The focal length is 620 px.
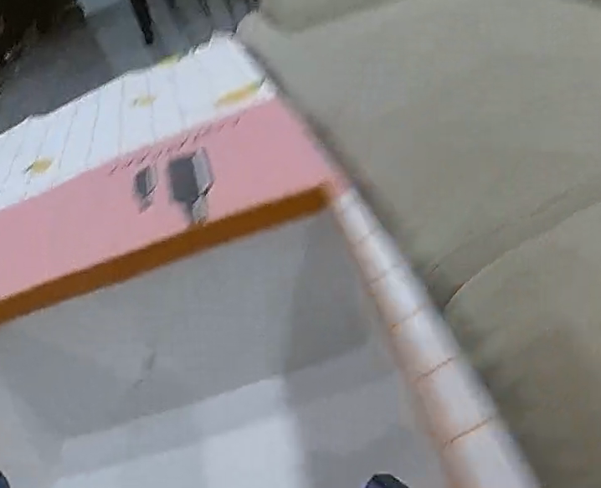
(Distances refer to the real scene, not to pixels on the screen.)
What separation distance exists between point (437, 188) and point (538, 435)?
0.243 m

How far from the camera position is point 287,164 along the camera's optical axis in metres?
0.591

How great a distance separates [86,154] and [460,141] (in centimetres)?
50.1

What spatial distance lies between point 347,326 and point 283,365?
0.044 m

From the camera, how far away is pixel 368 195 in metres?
0.509

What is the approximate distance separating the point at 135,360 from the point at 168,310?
38mm

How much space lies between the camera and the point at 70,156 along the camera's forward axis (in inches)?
32.51

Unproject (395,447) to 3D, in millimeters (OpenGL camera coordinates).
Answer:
(49, -98, -297)

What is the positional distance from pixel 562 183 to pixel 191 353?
11.87 inches

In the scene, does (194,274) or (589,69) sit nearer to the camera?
(194,274)

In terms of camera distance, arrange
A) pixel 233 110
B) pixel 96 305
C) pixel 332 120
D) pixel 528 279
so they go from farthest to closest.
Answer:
pixel 233 110 → pixel 332 120 → pixel 528 279 → pixel 96 305

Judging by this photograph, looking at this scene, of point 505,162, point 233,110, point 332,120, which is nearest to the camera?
point 505,162

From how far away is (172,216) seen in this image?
572mm

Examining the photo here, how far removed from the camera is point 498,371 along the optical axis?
1.079ft

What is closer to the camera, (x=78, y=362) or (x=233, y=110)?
(x=78, y=362)

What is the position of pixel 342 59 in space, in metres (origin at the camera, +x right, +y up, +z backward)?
(0.061, 0.243, -0.802)

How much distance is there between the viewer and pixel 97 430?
0.354m

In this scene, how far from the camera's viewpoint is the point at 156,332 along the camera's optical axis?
0.323 meters

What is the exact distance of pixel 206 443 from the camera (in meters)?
0.331

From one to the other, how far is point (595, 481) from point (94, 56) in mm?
3838

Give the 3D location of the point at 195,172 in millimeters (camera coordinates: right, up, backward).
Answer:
(-106, 75, -636)

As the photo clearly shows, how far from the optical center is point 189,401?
357 mm

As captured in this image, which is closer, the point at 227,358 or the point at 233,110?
the point at 227,358
